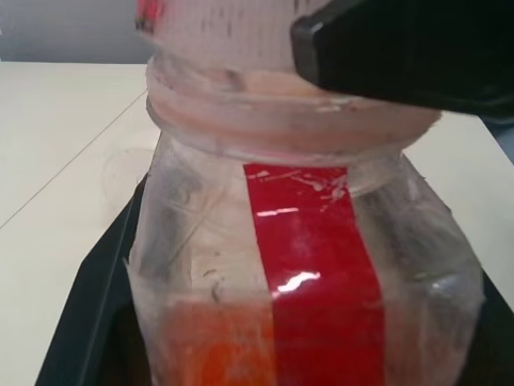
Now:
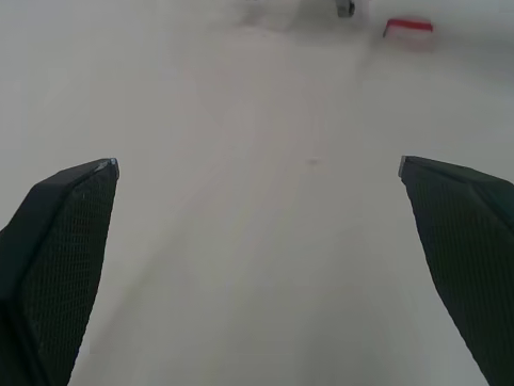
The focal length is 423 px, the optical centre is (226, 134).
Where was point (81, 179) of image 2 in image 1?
on the gripper
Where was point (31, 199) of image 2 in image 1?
on the gripper
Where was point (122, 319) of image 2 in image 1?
out of view
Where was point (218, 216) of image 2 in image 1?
out of view
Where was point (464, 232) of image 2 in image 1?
on the gripper
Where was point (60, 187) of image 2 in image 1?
on the gripper
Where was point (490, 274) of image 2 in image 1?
on the gripper
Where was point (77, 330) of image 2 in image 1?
on the gripper
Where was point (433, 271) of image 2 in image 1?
on the gripper
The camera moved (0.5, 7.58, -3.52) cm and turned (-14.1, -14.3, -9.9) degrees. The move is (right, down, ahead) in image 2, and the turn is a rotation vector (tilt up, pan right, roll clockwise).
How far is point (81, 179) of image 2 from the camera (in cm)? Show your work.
Same point in image 1: it moves with the camera, so can't triangulate
Estimated depth ≈ 8.2 cm
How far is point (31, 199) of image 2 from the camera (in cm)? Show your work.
Same point in image 1: it moves with the camera, so can't triangulate
Estimated depth ≈ 7.3 cm
